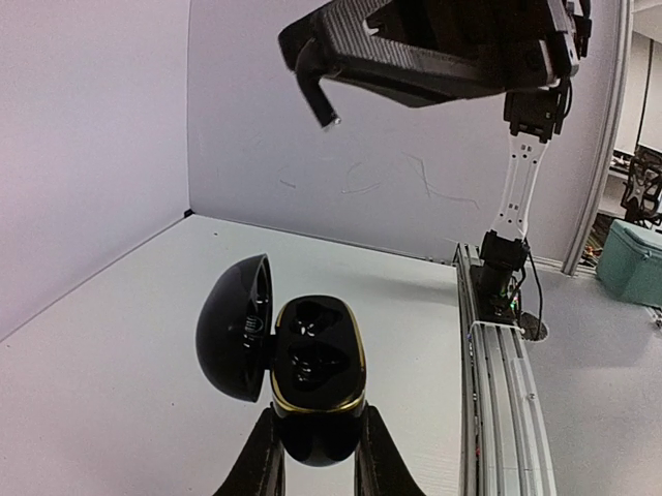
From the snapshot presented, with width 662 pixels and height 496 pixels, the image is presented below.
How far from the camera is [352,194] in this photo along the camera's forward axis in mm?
846

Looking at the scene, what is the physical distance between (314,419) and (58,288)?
0.71m

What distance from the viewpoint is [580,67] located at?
57.2 cm

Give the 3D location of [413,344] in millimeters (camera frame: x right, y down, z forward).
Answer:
(145, 163, 528)

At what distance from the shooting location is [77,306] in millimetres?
528

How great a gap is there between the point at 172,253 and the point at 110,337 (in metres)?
0.29

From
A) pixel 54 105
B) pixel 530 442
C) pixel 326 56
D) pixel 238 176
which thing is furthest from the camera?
pixel 238 176

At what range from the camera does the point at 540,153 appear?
446 mm

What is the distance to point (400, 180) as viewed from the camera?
31.52 inches

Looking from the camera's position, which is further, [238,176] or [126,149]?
[238,176]

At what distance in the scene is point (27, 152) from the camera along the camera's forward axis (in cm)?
43.4

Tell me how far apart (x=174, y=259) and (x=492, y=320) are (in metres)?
0.65

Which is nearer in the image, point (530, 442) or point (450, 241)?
point (530, 442)

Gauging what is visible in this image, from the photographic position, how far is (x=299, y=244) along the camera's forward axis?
825 millimetres

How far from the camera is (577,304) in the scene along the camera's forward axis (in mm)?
630

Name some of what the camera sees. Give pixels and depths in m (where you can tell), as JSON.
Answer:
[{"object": "lid", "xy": [235, 327]}, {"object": "black charging case", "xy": [318, 361], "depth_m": 0.085}]

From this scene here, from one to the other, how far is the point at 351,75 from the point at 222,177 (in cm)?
85.4

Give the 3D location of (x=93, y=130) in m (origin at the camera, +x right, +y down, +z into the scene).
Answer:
(-0.452, -0.221, 0.572)
